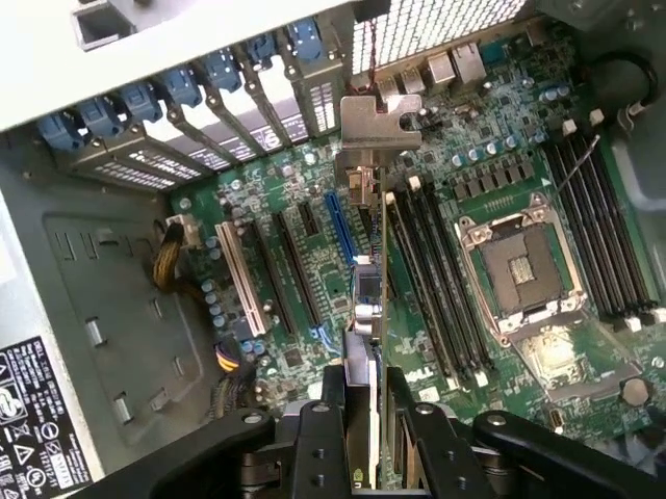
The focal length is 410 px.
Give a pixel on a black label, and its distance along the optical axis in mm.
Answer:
(31,426), 164 mm

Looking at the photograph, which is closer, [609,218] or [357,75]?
[357,75]

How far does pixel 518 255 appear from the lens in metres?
0.298

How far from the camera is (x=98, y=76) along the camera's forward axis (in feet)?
0.510

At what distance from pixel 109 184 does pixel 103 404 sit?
13.2 cm

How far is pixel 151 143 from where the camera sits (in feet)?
0.689

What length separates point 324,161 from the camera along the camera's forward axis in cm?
30.5

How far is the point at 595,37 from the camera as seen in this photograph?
10.77 inches

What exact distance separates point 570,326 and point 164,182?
1.021ft

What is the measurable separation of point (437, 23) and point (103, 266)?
8.92 inches

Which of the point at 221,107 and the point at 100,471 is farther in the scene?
the point at 221,107

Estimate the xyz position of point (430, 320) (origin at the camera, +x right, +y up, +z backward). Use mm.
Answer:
(72, -49, -300)

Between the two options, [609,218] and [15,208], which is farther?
[609,218]

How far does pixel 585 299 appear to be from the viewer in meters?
0.298

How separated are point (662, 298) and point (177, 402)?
13.43 inches

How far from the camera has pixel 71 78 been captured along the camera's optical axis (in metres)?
0.156

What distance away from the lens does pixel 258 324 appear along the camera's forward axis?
0.972 ft

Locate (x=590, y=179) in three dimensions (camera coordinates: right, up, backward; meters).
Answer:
(0.186, 0.054, -0.293)
